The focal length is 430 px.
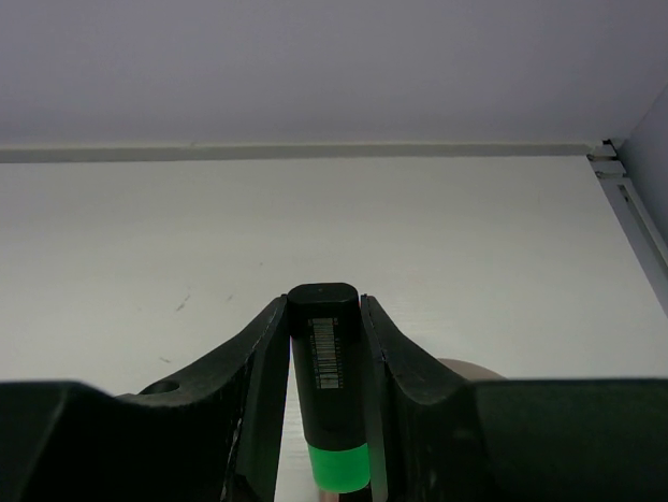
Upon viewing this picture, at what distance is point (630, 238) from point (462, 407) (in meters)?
0.522

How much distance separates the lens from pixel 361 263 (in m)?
0.418

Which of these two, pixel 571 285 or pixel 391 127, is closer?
pixel 571 285

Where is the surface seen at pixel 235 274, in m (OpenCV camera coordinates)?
(-0.095, 0.023, 0.411)

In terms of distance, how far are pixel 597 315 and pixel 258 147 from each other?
40.7 centimetres

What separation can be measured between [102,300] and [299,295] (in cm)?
32.5

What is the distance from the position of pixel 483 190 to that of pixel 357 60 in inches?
7.81

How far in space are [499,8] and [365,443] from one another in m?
0.416

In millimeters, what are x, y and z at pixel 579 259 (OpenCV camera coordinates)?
(248, 9, 422)

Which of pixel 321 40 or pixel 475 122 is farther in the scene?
pixel 475 122

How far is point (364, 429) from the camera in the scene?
0.167m

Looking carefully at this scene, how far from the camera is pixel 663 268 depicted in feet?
1.427

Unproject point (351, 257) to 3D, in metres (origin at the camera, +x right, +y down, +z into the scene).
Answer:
(0.018, 0.006, 0.423)

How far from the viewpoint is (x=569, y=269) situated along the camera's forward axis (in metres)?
0.416

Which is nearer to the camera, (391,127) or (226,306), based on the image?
(226,306)

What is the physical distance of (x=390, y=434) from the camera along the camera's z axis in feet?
0.205

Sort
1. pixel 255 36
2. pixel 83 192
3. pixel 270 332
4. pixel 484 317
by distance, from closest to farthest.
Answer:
pixel 270 332
pixel 484 317
pixel 255 36
pixel 83 192

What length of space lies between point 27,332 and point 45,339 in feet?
0.065

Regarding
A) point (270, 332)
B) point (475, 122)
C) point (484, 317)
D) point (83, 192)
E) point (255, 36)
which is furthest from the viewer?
point (475, 122)

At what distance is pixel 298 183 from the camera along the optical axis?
1.572ft

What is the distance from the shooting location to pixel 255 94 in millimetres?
480

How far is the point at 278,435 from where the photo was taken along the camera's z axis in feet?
0.347

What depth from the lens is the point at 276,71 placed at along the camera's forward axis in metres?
0.458
